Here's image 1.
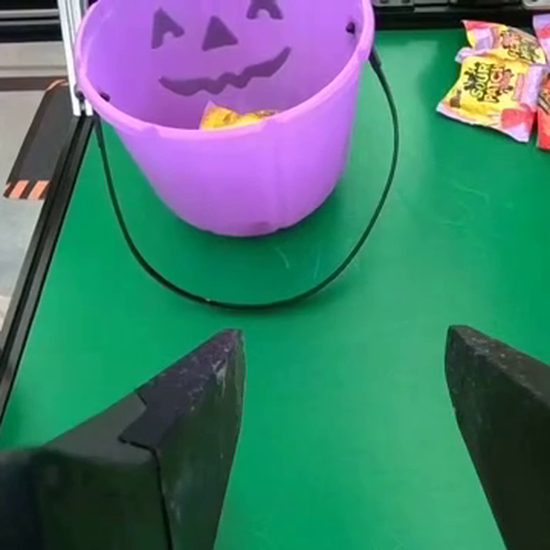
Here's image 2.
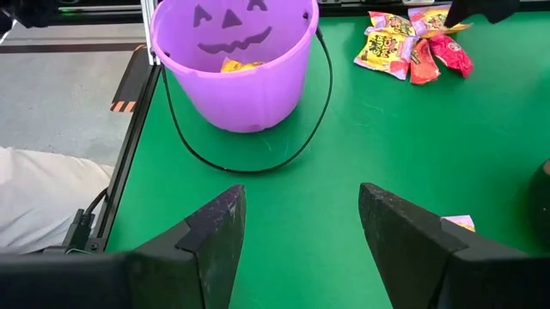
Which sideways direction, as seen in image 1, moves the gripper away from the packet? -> Left
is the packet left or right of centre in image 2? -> Right
